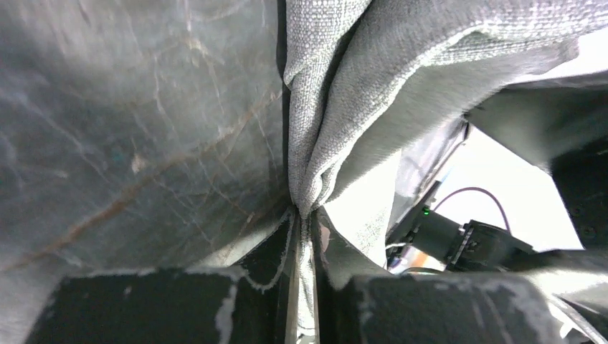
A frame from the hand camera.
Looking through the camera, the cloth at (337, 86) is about 0.10 m away.
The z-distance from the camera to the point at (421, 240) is 0.45 m.
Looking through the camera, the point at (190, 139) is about 0.09 m away.
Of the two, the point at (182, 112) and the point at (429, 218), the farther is the point at (429, 218).
